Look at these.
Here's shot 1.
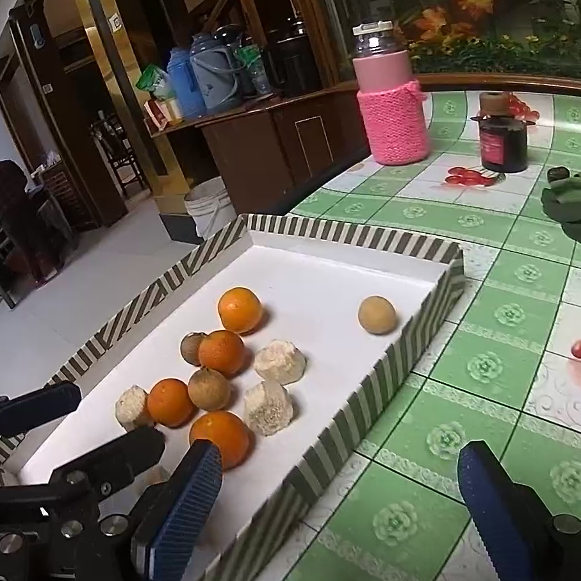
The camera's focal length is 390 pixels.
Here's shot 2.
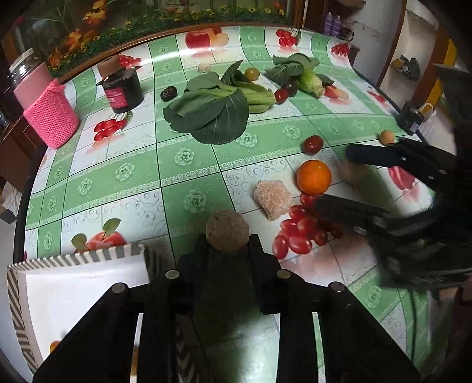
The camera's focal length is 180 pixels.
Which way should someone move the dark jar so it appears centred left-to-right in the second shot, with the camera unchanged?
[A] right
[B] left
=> [A]
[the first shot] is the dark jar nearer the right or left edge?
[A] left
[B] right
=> [B]
